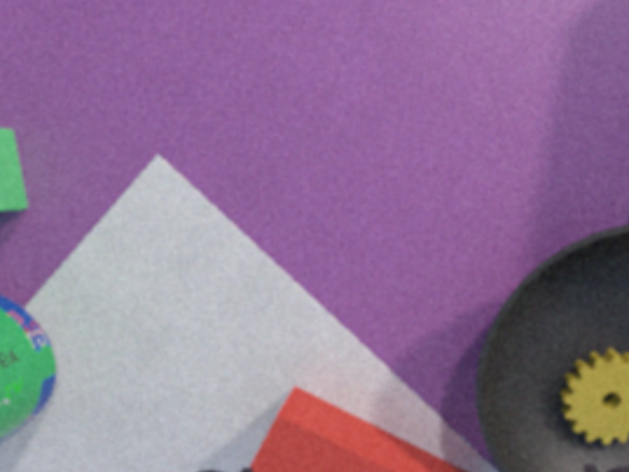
3D dist point (534,244) to the gear at pixel (611,412)	9.2 cm.
nearest to cam (point (590,377)|point (232,449))	Point (590,377).
sensor-to-gear at pixel (611,412) distance	21.7 cm.
sensor-to-point (183,136) distance	25.9 cm.
